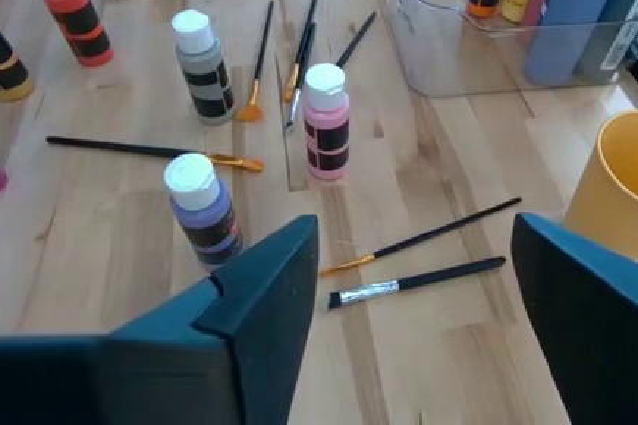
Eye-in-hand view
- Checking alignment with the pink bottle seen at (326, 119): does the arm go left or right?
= left
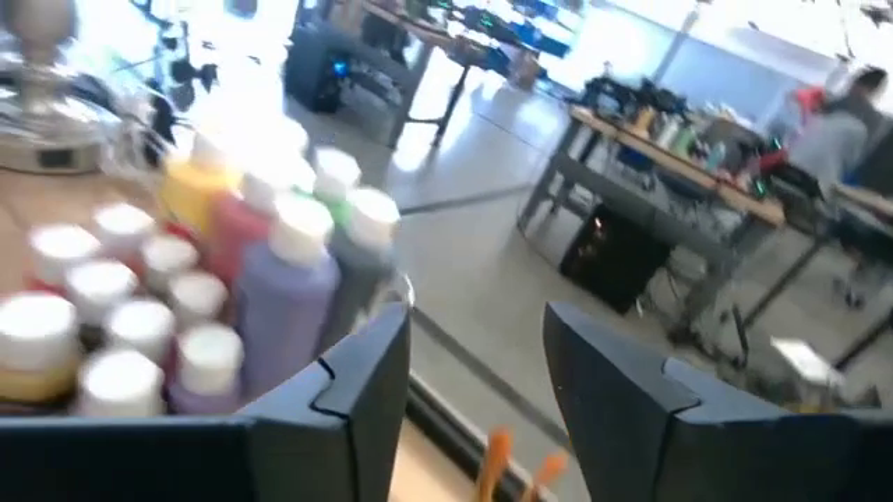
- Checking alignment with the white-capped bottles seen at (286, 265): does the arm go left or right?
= left
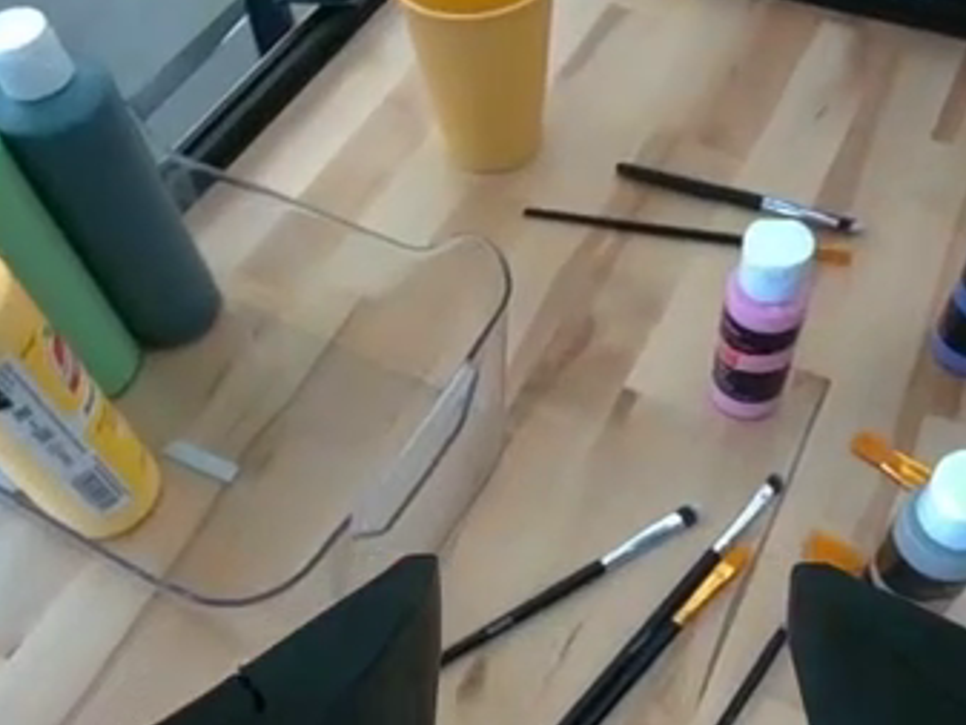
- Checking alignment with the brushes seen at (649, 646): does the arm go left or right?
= right
